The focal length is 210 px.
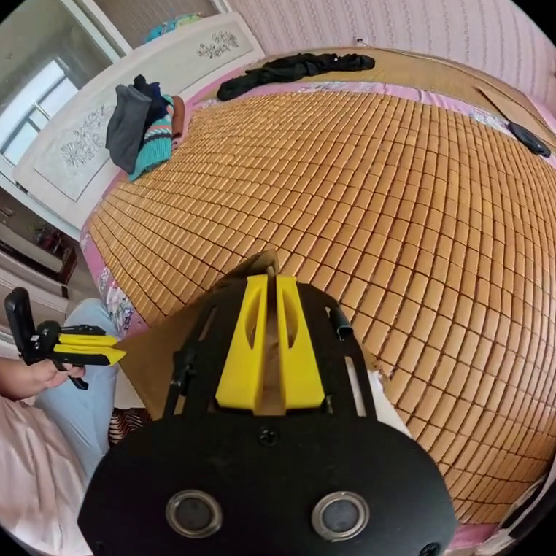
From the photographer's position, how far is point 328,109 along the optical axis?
0.435 meters

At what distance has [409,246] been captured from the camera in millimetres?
245

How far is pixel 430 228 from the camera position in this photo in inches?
9.60

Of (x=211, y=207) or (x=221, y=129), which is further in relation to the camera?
(x=221, y=129)

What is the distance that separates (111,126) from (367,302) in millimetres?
999

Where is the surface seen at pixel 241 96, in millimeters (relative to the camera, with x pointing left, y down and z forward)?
(149, -780, 673)

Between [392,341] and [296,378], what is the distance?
0.195m

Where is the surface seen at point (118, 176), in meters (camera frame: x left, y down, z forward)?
(0.830, -0.532, 0.800)

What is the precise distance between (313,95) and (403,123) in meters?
0.332

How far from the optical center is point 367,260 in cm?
25.7

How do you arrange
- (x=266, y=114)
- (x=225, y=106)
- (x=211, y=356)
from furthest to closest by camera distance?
(x=225, y=106) → (x=266, y=114) → (x=211, y=356)

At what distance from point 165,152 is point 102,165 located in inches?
21.76

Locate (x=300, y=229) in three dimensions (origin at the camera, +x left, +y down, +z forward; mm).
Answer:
(-35, -75, 314)

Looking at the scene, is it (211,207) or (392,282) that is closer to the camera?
(392,282)

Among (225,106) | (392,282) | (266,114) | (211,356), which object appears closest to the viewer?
(211,356)

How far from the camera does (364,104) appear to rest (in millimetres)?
403

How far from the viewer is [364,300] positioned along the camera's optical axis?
0.780 ft

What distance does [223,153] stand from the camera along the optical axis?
0.479 metres

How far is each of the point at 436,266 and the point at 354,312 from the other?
0.129 meters

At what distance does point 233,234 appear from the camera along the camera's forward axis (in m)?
0.351

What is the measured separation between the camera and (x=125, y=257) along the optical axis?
1.454 ft

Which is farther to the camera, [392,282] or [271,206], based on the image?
[271,206]

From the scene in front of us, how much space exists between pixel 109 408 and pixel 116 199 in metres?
0.781
